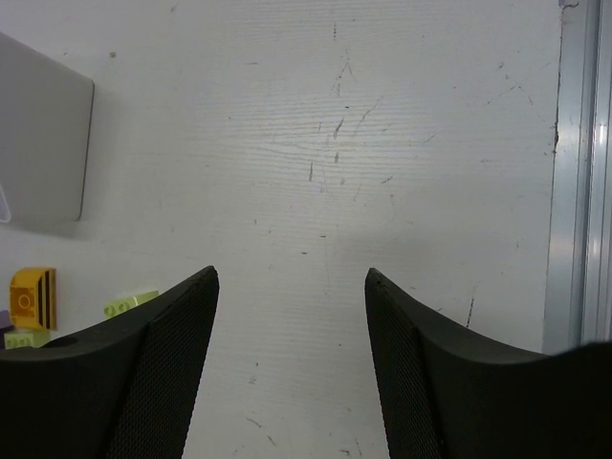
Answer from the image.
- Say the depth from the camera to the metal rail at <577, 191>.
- That's 27.8 centimetres.
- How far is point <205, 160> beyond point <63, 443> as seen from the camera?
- Around 28.0 centimetres deeper.
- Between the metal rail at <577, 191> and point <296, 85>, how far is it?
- Close to 23.6 centimetres.
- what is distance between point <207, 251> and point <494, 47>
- My estimate is 29.1 centimetres.
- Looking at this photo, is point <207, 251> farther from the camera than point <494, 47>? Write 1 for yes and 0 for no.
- 1
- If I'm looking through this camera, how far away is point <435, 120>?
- Depth: 29.8 centimetres.
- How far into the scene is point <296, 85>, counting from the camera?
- I'd estimate 32.1 centimetres.
